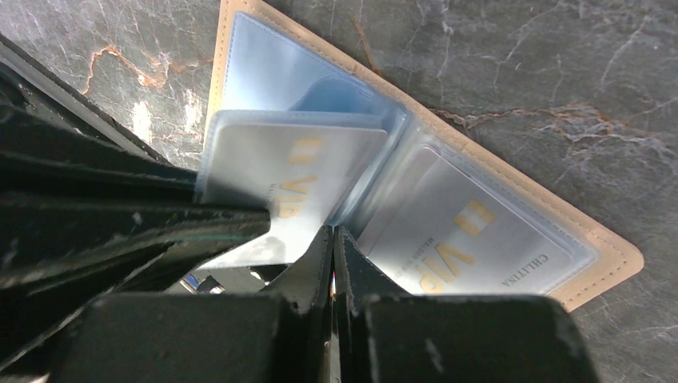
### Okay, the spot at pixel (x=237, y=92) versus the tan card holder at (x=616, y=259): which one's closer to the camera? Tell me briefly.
Should be the tan card holder at (x=616, y=259).

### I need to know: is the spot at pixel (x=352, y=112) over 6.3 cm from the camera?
Yep.

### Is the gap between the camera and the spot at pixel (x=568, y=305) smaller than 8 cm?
Nope.

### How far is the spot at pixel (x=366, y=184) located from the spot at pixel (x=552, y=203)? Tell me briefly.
approx 6.0 cm

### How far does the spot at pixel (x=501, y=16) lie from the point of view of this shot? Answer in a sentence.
That's 8.9 cm.

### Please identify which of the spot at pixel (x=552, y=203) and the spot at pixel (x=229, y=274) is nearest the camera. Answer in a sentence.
The nearer one is the spot at pixel (x=552, y=203).

